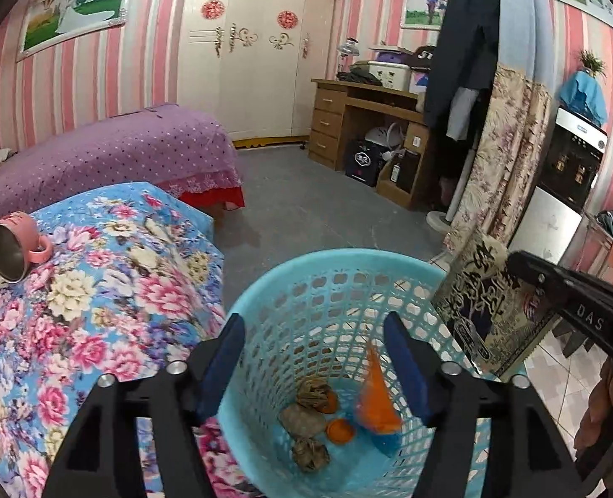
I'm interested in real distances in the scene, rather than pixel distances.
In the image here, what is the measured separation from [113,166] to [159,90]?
206.9 cm

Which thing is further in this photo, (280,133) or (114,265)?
(280,133)

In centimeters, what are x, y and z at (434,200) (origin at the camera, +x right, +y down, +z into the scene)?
(88.9, -33.9, 162.7)

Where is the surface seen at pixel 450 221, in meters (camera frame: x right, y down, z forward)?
(0.896, -0.173, 1.433)

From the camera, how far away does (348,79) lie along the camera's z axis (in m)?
1.698

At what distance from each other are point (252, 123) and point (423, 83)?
5.235 ft

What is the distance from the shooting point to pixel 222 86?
74.66 inches

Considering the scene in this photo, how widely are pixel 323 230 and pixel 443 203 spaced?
2.992 ft

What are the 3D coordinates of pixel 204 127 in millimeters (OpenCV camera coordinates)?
(-397, -470, 869)

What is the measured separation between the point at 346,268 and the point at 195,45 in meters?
2.358

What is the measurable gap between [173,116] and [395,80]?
1576 millimetres

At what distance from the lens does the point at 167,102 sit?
212.5cm

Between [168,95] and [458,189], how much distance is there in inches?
109.62

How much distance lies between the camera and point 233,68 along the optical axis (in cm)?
185.0

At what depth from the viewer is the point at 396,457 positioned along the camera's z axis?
0.251 metres

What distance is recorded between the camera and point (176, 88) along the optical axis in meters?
1.677

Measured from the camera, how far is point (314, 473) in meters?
0.238

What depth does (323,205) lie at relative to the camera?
1.491 meters

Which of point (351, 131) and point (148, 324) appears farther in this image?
point (351, 131)

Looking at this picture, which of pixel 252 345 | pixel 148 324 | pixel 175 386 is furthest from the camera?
pixel 252 345

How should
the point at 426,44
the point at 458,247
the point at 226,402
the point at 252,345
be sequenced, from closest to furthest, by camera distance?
the point at 226,402 → the point at 252,345 → the point at 458,247 → the point at 426,44

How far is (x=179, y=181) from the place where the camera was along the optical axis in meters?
0.884

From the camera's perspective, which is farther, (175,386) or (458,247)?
(458,247)
